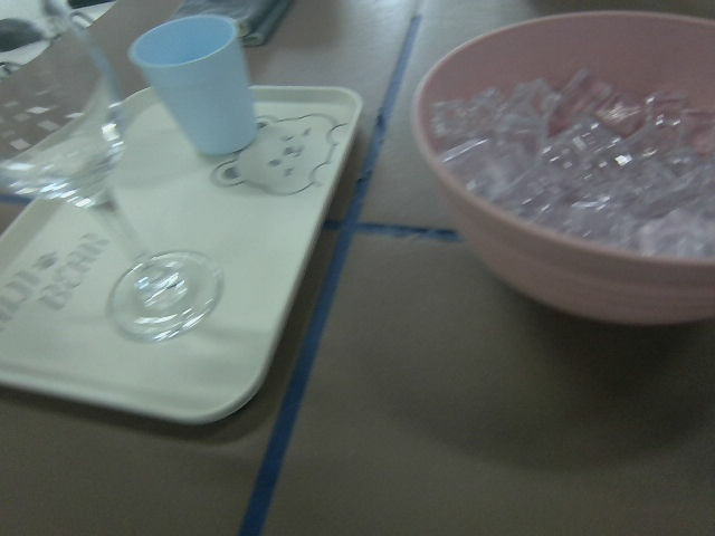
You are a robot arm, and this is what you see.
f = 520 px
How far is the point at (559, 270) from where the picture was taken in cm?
20.2 cm.
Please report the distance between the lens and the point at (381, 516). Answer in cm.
22.3 cm.
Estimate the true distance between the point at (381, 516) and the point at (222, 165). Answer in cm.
28.5 cm.
